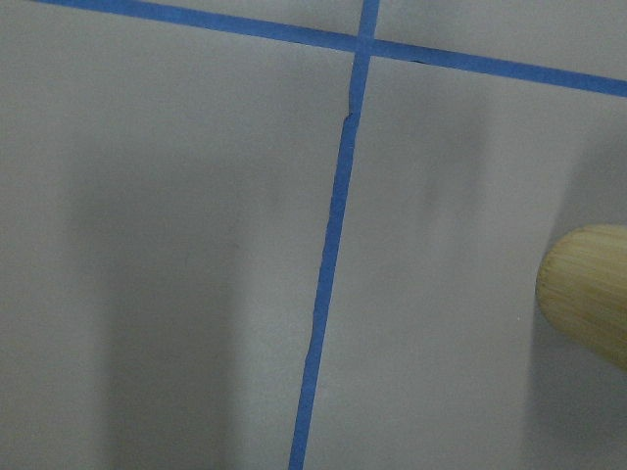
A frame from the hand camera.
### Where along the depth axis is the surface at (x=508, y=245), counting from the camera?
30.1 cm

### I'm checking: the surface at (x=179, y=244) further than 16 cm from the camera?
yes

### Tell me the distance from the viewpoint to the surface at (x=78, y=142).
28.8 cm

